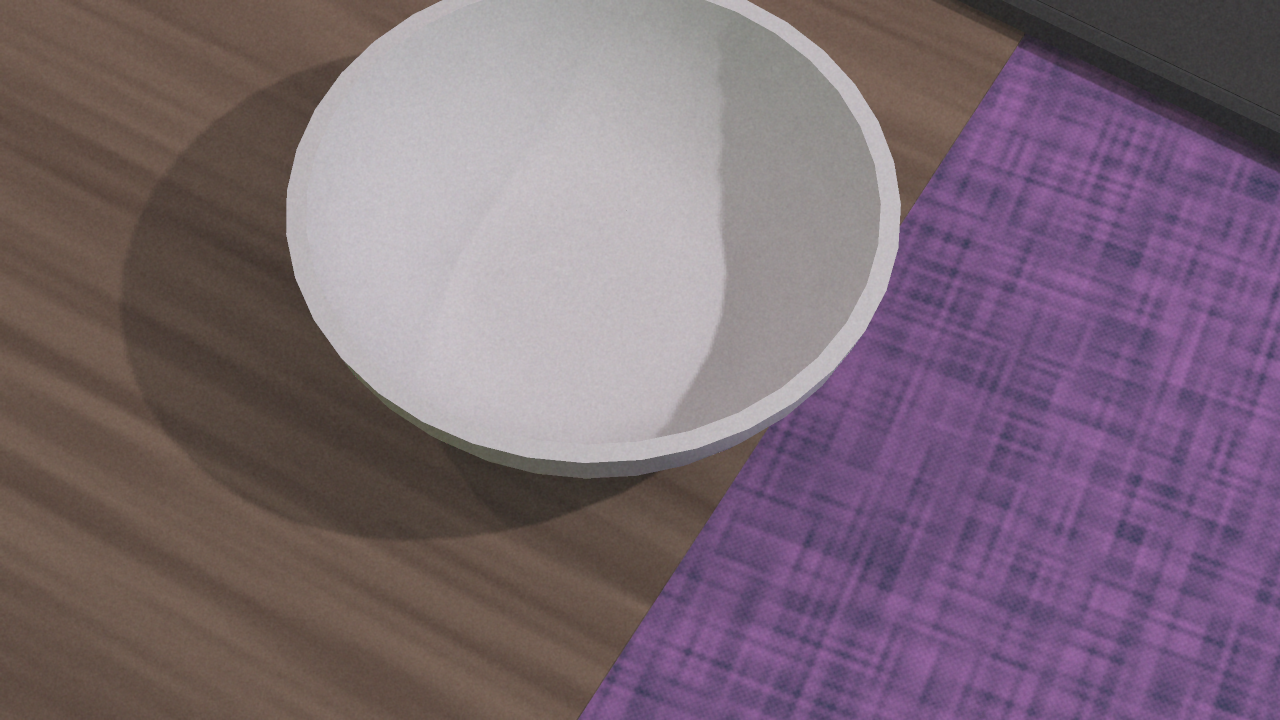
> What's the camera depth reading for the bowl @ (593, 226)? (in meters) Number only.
0.383
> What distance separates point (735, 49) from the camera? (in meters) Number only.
0.379
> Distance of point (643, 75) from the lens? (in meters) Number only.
0.386
